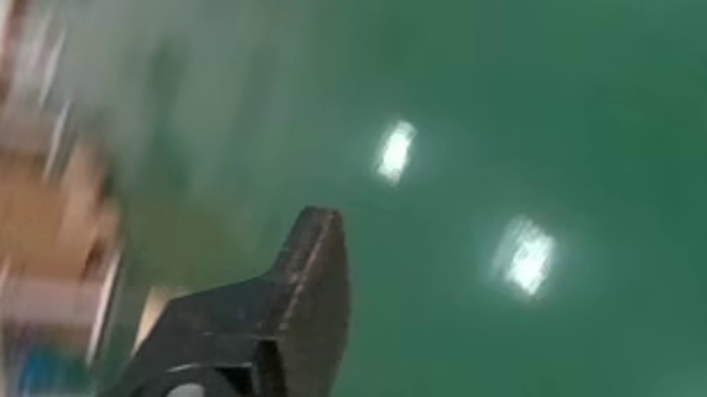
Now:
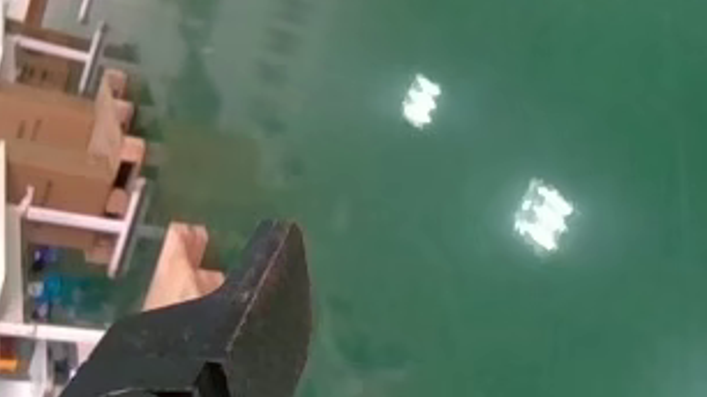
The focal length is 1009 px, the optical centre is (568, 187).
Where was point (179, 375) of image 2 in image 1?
on the gripper
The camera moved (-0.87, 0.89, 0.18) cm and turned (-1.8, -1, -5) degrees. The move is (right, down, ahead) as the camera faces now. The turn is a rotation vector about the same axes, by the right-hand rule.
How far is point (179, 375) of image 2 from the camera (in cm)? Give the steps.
In image 1: it moves with the camera, so can't triangulate
Depth by eye ≈ 11.5 cm
